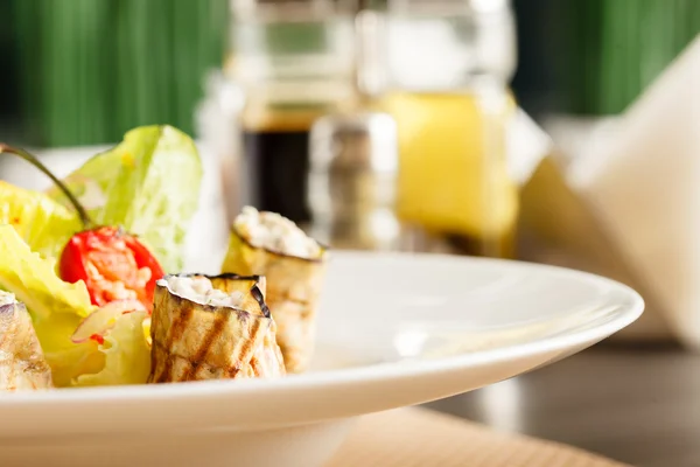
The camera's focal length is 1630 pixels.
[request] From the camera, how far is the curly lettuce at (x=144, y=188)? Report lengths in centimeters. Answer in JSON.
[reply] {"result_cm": 52.9}
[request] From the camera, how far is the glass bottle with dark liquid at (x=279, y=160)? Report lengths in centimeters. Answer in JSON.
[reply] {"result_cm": 84.2}
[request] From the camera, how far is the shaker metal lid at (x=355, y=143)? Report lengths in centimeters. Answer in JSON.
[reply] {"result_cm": 77.4}
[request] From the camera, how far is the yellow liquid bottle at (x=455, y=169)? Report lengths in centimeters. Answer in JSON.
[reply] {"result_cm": 77.7}
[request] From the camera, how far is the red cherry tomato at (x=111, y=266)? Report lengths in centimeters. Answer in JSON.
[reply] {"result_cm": 47.8}
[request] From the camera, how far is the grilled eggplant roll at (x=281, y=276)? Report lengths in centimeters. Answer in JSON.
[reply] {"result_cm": 49.3}
